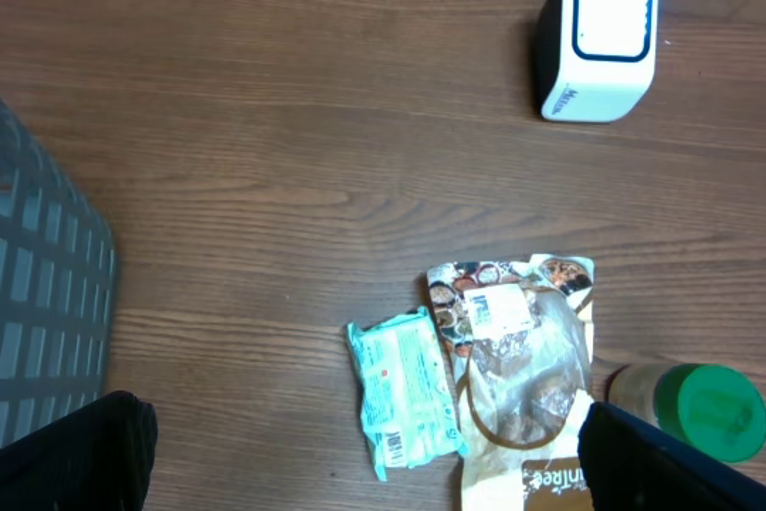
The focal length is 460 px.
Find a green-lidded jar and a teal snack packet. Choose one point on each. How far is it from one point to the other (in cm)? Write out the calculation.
Green-lidded jar: pixel (698, 399), depth ≈ 31.9 cm
Teal snack packet: pixel (409, 423), depth ≈ 36.0 cm
Difference across the image ≈ 20.1 cm
Depth difference = 36.0 − 31.9 = 4.1 cm
Total distance = √(difference across the image² + depth difference²) = √(20.1² + 4.1²) = 20.5 cm
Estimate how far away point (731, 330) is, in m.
0.423
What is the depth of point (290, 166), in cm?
42.8
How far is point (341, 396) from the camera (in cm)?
38.1
